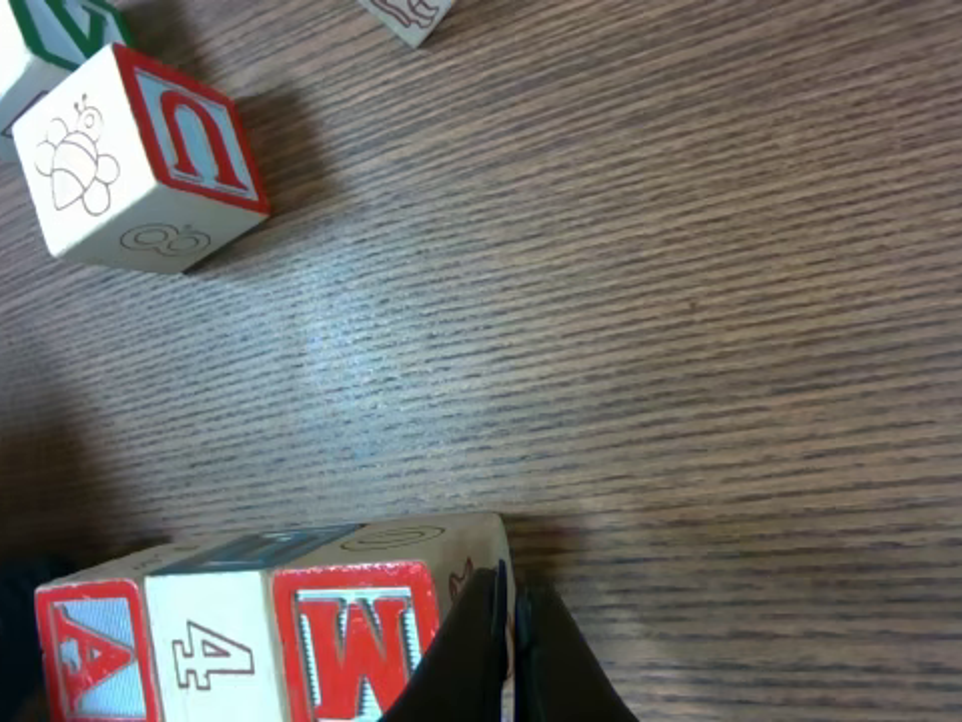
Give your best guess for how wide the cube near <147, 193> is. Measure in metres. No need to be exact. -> 0.04 m
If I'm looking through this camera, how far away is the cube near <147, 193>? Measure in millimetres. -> 114 mm
